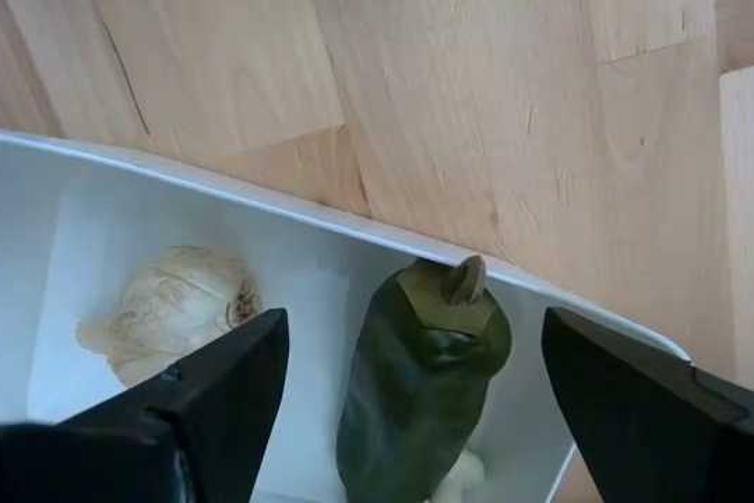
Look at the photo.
1. is it lined up with the dark green vegetable @ (425, 377) within 0.031 metres or not
(yes/no)
yes
2. From the tips of the fingers, how far forward along the approach axis is the white garlic @ (166, 317)?
0.012 metres
3. Can you confirm the white garlic @ (166, 317) lies to the right of the end effector? (yes/no)
no
4. Where along the depth axis is the dark green vegetable @ (425, 377), counting from the camera?
0.115 metres
